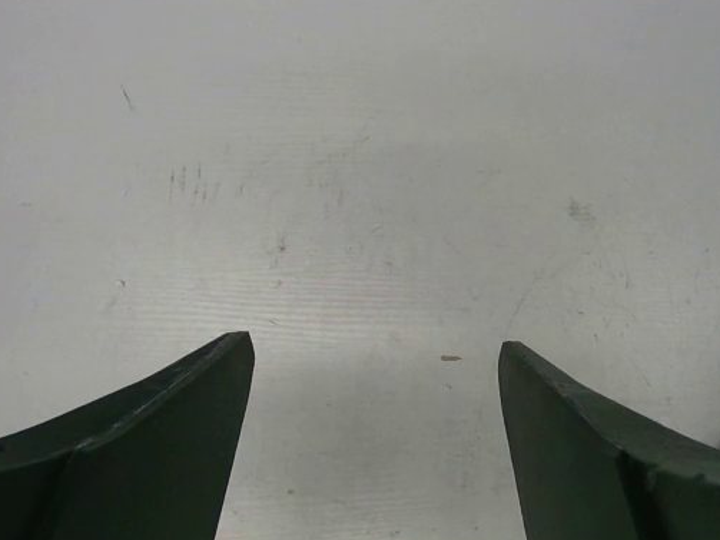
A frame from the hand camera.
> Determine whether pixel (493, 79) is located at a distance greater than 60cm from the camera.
no
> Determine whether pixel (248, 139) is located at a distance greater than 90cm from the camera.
no
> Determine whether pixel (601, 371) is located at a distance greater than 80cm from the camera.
no
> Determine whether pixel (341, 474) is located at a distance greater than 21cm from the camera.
yes
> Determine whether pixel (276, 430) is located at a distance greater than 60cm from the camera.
no
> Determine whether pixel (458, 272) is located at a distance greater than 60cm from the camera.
no
